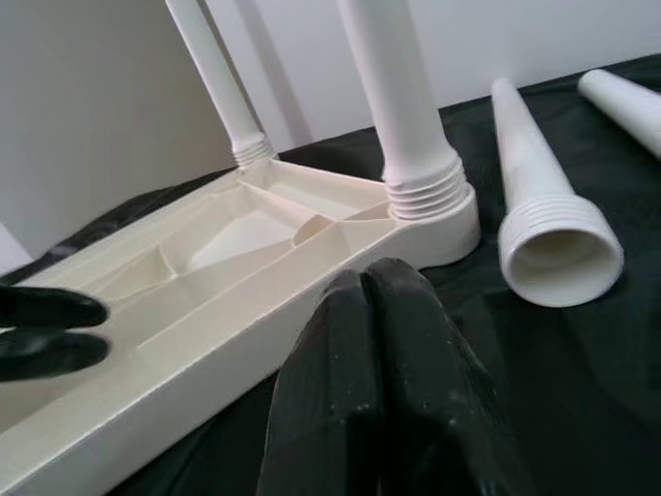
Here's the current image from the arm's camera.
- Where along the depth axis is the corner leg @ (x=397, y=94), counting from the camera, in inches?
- ~8.0 in
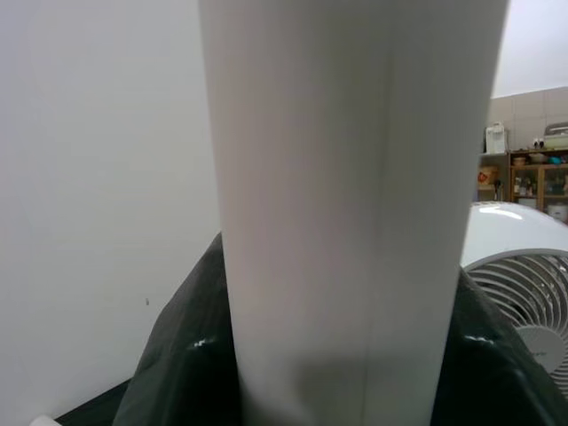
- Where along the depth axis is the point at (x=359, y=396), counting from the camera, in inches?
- ~2.3 in
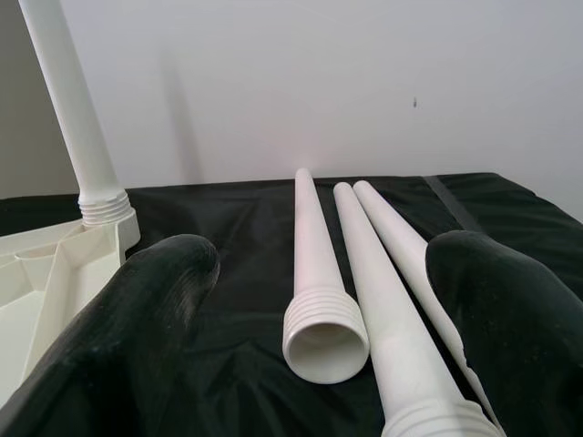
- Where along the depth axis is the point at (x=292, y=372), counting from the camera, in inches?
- ~9.2 in
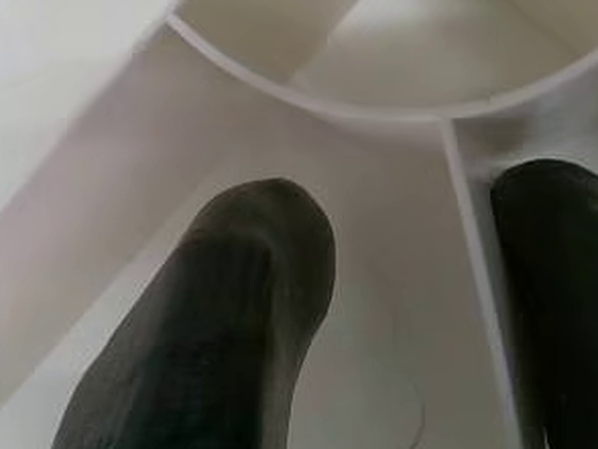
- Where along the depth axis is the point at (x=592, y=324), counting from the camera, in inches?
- ~2.6 in
